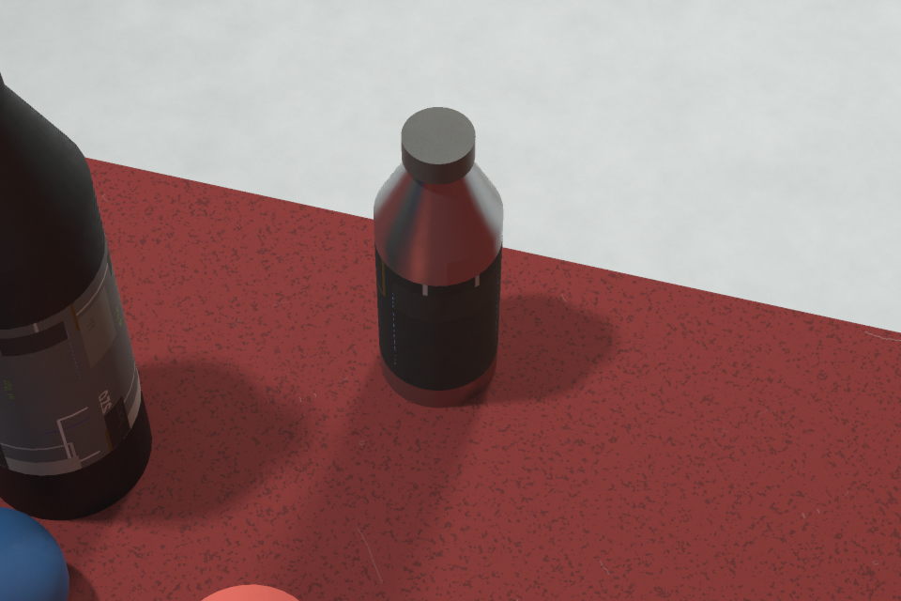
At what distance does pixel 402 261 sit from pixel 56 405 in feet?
0.503

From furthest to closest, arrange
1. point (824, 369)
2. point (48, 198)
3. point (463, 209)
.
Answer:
point (824, 369) → point (463, 209) → point (48, 198)

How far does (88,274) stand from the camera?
74.0 cm

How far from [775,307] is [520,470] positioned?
0.504ft

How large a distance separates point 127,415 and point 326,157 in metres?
1.059

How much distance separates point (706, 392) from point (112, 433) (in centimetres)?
27.4

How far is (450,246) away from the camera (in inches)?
31.25

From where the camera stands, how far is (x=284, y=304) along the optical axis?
923 millimetres

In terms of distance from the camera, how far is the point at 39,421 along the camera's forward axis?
78.7cm

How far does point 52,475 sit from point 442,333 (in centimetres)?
17.8

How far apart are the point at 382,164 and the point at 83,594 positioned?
1.065 m

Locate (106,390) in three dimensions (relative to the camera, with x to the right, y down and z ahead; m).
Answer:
(-0.143, 0.037, 0.797)

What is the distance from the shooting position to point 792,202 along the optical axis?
183.8cm

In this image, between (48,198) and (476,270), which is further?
(476,270)

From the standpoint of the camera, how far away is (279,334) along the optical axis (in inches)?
35.93

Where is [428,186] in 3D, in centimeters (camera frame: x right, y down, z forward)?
(-0.9, -4.6, 78.0)

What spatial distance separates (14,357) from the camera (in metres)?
0.748

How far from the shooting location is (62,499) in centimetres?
83.9

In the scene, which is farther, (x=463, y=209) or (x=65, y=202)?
(x=463, y=209)

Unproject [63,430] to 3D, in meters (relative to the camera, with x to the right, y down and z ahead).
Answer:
(-0.160, 0.054, 0.797)

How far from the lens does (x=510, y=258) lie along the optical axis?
0.939 meters

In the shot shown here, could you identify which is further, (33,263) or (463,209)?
(463,209)

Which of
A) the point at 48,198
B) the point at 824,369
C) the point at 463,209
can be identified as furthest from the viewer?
the point at 824,369
